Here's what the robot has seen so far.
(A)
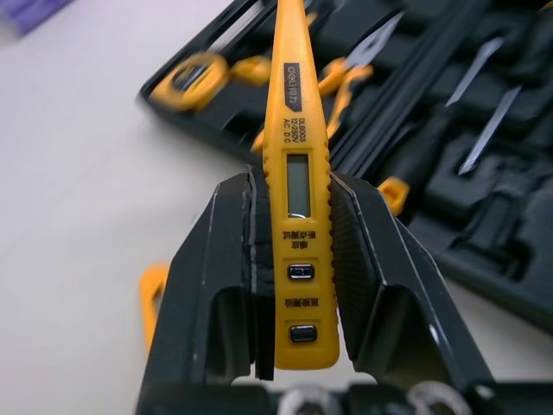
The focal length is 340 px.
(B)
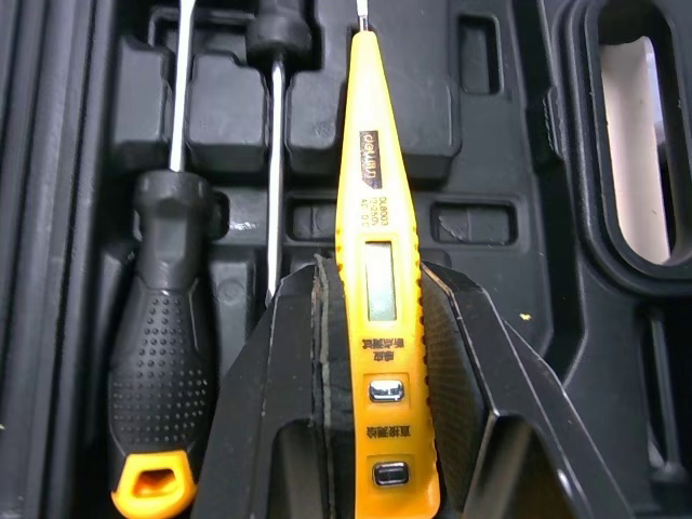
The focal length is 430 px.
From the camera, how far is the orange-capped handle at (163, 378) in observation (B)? about 0.100 m
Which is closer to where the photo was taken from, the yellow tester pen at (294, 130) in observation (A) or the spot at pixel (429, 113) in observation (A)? the yellow tester pen at (294, 130) in observation (A)
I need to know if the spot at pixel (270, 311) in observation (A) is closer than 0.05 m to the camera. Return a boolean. false
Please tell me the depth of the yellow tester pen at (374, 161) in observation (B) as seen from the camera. about 0.098 m
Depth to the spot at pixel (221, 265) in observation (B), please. about 0.123 m
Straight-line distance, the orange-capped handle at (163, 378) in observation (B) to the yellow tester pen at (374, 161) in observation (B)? about 0.071 m
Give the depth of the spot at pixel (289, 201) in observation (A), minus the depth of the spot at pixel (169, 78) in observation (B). -0.046 m
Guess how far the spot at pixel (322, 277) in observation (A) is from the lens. about 0.074 m
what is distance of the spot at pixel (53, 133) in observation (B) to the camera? about 0.107 m
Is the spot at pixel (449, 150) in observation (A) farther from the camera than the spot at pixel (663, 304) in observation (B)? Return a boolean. true
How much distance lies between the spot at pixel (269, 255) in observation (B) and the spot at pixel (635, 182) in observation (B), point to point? about 0.130 m
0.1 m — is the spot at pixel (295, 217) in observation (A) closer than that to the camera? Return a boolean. true
